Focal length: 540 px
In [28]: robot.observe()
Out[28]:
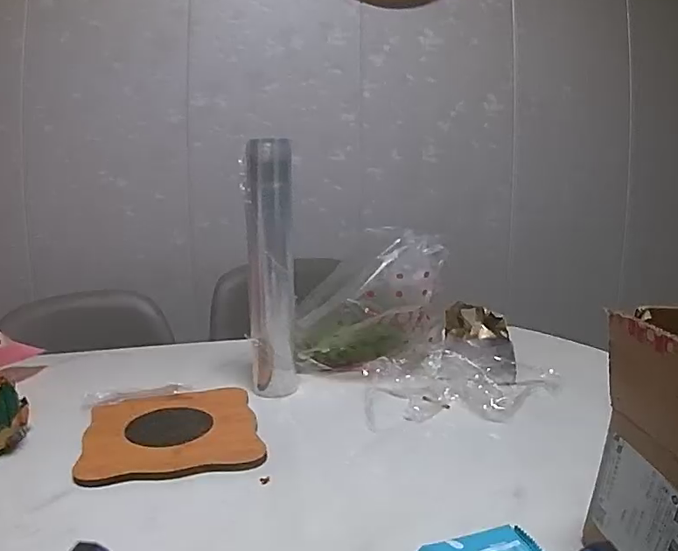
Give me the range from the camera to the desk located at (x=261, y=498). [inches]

Roughly 15.9 inches

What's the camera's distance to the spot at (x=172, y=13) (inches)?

Roughly 42.9 inches

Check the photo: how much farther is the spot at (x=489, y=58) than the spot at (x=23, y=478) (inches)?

Roughly 32.7 inches

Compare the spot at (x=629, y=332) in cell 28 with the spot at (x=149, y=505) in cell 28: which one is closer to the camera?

The spot at (x=629, y=332) in cell 28

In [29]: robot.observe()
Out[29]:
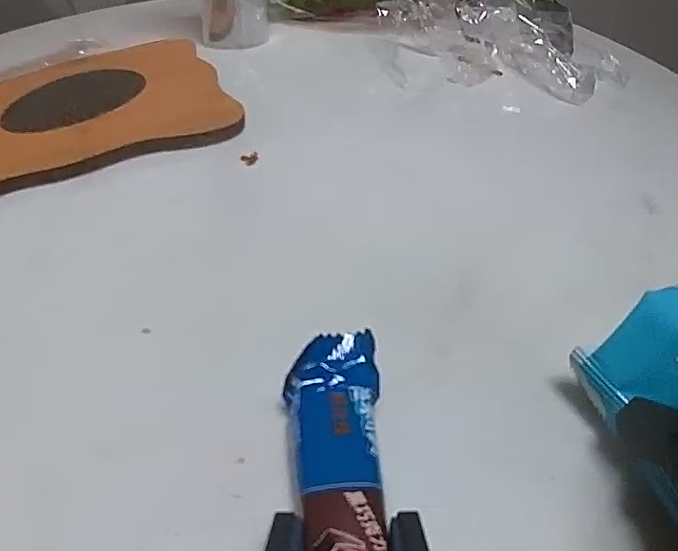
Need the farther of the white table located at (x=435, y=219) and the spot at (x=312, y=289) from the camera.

The white table located at (x=435, y=219)

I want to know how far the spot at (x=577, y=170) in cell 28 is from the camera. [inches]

Roughly 52.9 inches

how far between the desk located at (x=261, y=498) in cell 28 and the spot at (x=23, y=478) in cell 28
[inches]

Roughly 9.4 inches

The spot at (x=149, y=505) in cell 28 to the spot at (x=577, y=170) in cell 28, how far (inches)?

Roughly 52.6 inches

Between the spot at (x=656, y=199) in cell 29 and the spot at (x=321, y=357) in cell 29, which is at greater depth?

The spot at (x=656, y=199) in cell 29

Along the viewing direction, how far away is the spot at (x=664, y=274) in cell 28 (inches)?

Roughly 57.4 inches

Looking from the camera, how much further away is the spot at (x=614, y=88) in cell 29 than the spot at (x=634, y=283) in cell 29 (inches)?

Roughly 8.9 inches

